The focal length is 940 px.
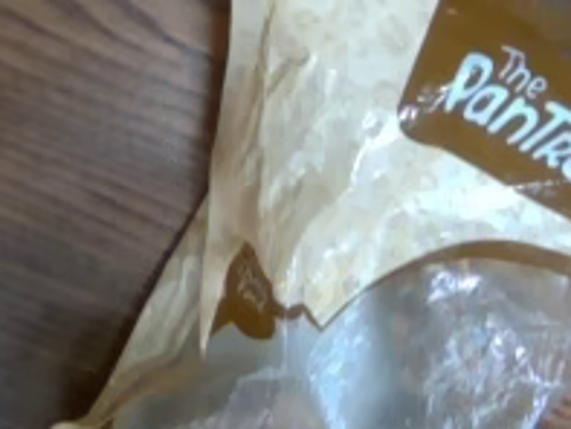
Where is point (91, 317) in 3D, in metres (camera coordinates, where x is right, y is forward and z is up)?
(-0.050, 0.241, -0.026)

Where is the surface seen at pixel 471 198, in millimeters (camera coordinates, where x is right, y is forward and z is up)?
(41, 217, 4)

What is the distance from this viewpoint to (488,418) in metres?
0.223

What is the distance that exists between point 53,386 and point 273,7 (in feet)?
0.372

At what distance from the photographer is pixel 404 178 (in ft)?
0.686

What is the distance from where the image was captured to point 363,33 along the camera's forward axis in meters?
0.202

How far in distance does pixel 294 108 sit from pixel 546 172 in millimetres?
59

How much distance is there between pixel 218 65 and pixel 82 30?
3.5 cm

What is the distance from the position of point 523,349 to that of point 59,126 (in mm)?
121

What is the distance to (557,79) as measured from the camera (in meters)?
0.212

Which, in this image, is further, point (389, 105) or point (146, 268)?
point (146, 268)

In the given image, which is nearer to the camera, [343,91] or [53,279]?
[343,91]

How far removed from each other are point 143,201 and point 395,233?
65mm

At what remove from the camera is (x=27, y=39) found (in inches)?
8.90

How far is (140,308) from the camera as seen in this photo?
243 mm

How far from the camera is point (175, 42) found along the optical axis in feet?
0.764

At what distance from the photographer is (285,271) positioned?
0.690ft

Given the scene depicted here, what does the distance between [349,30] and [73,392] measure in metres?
0.117

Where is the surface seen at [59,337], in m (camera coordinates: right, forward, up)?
(-0.059, 0.241, -0.032)

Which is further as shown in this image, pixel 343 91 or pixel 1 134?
pixel 1 134

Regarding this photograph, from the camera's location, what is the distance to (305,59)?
0.664 feet
